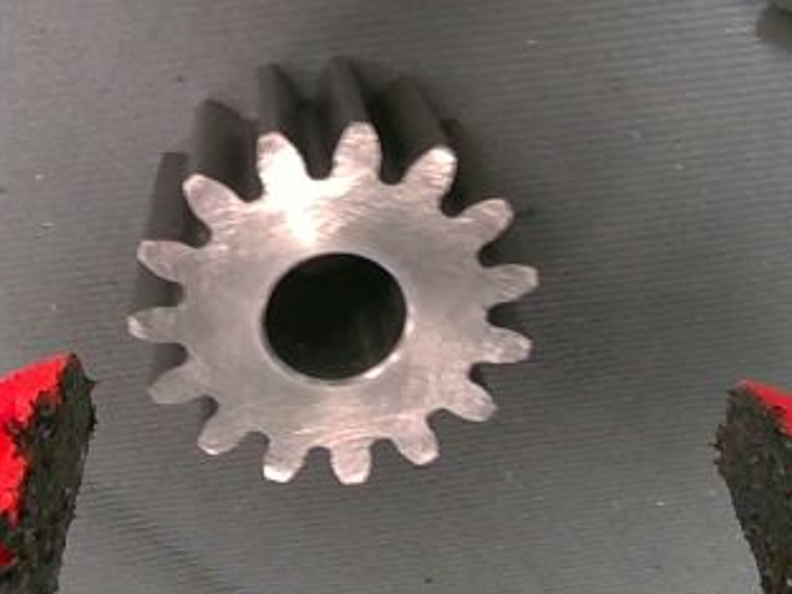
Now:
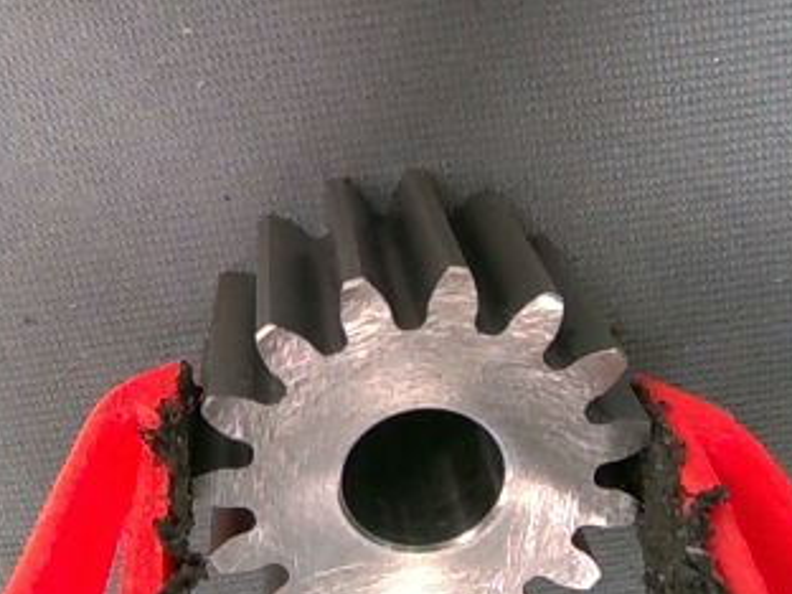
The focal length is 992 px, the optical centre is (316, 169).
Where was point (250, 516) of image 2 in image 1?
[183, 351]
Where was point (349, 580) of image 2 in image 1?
[271, 410]
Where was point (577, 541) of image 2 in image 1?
[473, 376]
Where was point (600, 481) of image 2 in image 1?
[493, 321]
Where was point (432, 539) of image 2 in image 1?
[345, 374]
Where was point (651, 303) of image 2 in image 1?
[562, 185]
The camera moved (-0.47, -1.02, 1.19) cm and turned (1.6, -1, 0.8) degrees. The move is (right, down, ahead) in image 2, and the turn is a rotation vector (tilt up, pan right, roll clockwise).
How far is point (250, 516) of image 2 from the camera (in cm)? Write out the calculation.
In image 1: (183, 351)
Lens distortion: small
Without the rotation = (183, 351) rotated by (-1.6, 1, -0.8) degrees = (203, 381)
Parallax in y = 381 - 516 = -135 px
Pixels from centre = 381 - 169 = 212 px
Depth = (focal length × move down - pixels from centre × move ahead) / parallax = (992 × (-1.02) - 212 × 1.19) / (-135) = (-1011.84 - 252.28) / (-135) = -1264.12 / (-135) = 9.4 cm
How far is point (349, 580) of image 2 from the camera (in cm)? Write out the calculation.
In image 1: (271, 410)
Lens distortion: small
Without the rotation = (271, 410) rotated by (-1.6, 1, -0.8) degrees = (292, 440)
Parallax in y = 440 - 580 = -140 px
Pixels from centre = 440 - 169 = 271 px
Depth = (focal length × move down - pixels from centre × move ahead) / parallax = (992 × (-1.02) - 271 × 1.19) / (-140) = (-1011.84 - 322.49) / (-140) = -1334.33 / (-140) = 9.5 cm
